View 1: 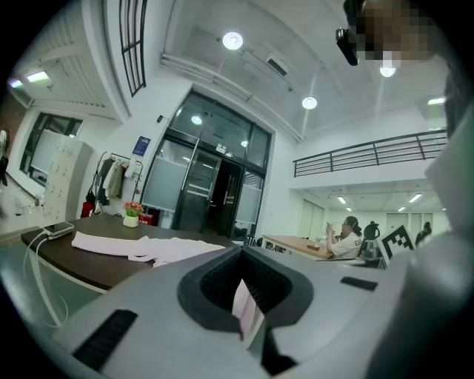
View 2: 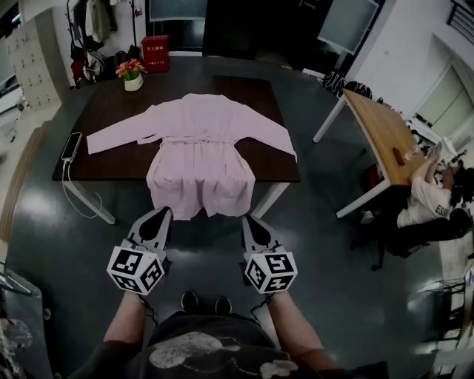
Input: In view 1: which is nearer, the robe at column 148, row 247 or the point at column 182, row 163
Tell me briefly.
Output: The robe at column 148, row 247, by the look of it.
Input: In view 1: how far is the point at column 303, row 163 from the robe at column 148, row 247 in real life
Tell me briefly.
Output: ~503 cm
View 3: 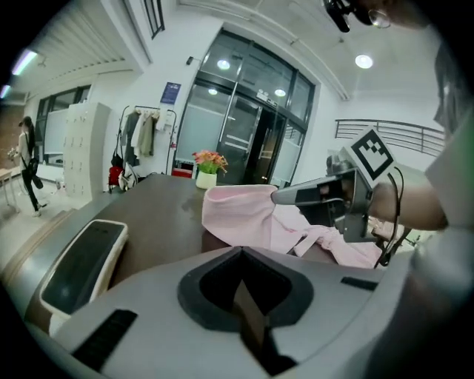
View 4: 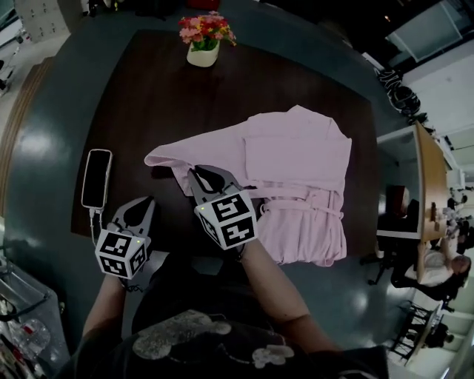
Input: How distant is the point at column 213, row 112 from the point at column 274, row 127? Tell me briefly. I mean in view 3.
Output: Close to 172 cm.
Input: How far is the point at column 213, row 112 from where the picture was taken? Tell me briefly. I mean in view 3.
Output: 220 cm from the camera.
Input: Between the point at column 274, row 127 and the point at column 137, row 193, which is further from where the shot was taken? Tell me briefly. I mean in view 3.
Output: The point at column 274, row 127 sits farther back.
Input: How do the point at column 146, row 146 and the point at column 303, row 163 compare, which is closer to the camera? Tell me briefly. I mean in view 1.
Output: I'd say the point at column 146, row 146.
